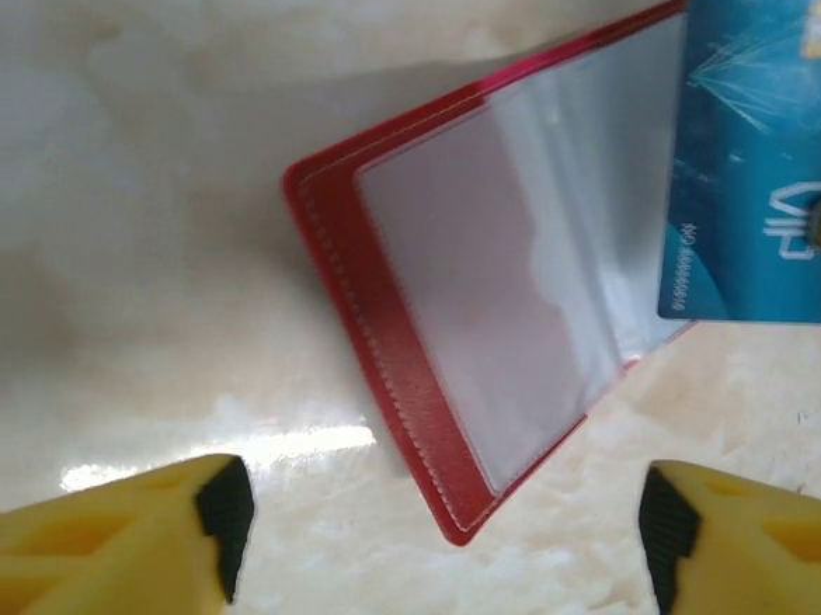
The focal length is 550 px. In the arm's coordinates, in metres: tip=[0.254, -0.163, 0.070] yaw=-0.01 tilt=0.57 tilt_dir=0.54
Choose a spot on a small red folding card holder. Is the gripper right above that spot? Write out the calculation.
Small red folding card holder: pixel (482, 229)
Where the gripper would land: (340, 383)
Offset right in the picture ≈ 0.032 m
Offset up in the picture ≈ 0.040 m
Picture right, in the arm's axes = (cos(yaw), sin(yaw)) = (cos(-0.01), sin(-0.01)) = (1.000, -0.010)
Picture up, in the arm's axes = (-sin(yaw), cos(yaw)) = (0.010, 1.000)
Move = offset right · picture right + offset up · picture up = 0.032 · (1.000, -0.010) + 0.040 · (0.010, 1.000) = (0.032, 0.040) m
Target = tip + move = (0.254, -0.163) + (0.032, 0.040) = (0.286, -0.123) m
Length of the move = √(0.032² + 0.040²) = 0.051 m
Lined up (within 0.02 m)? 0.051 ≥ 0.02, so no
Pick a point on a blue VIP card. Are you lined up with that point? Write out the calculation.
Blue VIP card: pixel (788, 120)
Where the gripper would land: (340, 383)
Offset right in the picture ≈ 0.084 m
Offset up in the picture ≈ 0.065 m
Picture right, in the arm's axes = (cos(yaw), sin(yaw)) = (cos(-0.01), sin(-0.01)) = (1.000, -0.010)
Picture up, in the arm's axes = (-sin(yaw), cos(yaw)) = (0.010, 1.000)
Move = offset right · picture right + offset up · picture up = 0.084 · (1.000, -0.010) + 0.065 · (0.010, 1.000) = (0.085, 0.064) m
Target = tip + move = (0.254, -0.163) + (0.085, 0.064) = (0.339, -0.099) m
Length of the move = √(0.085² + 0.064²) = 0.106 m
Lined up (within 0.02 m)? 0.106 ≥ 0.02, so no
